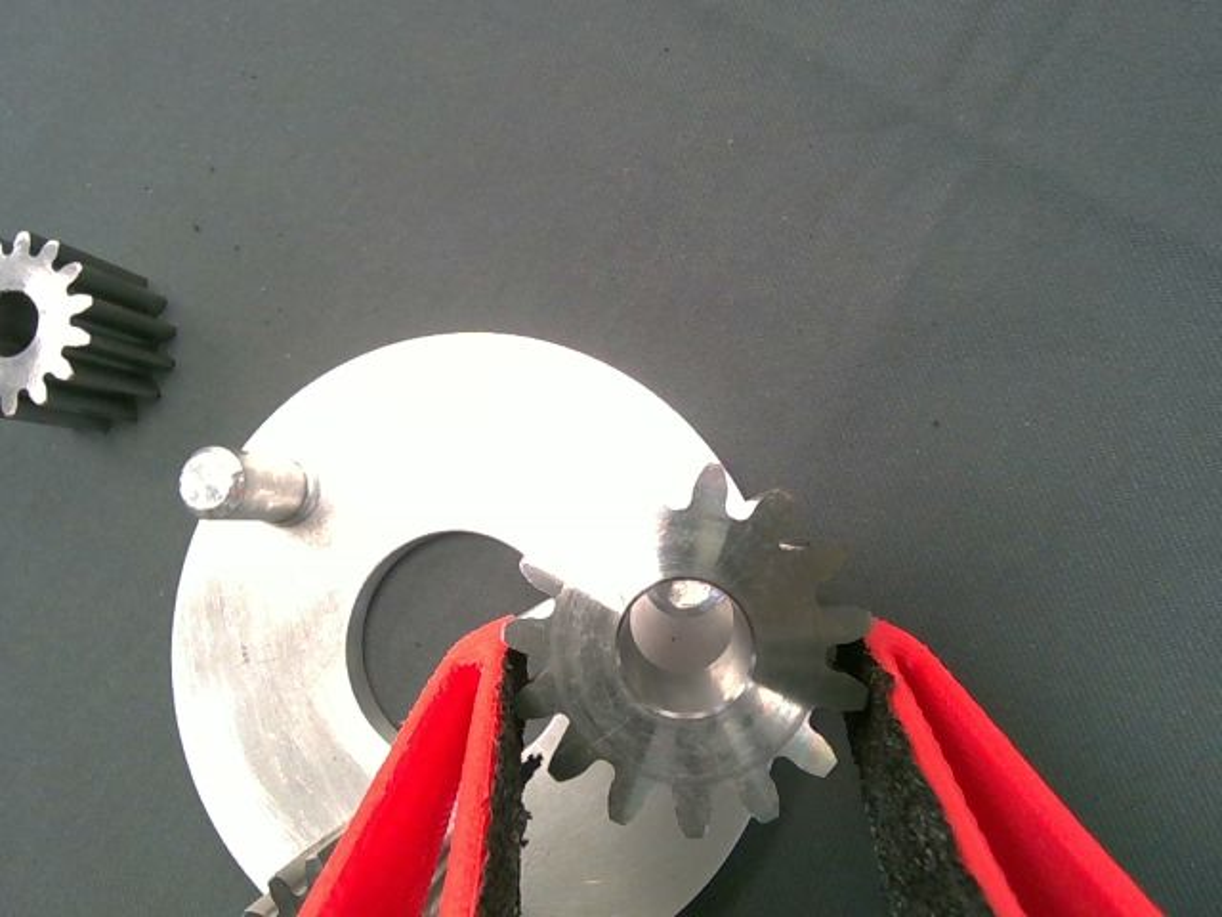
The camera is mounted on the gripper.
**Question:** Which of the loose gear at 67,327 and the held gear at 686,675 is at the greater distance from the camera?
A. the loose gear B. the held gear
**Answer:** A

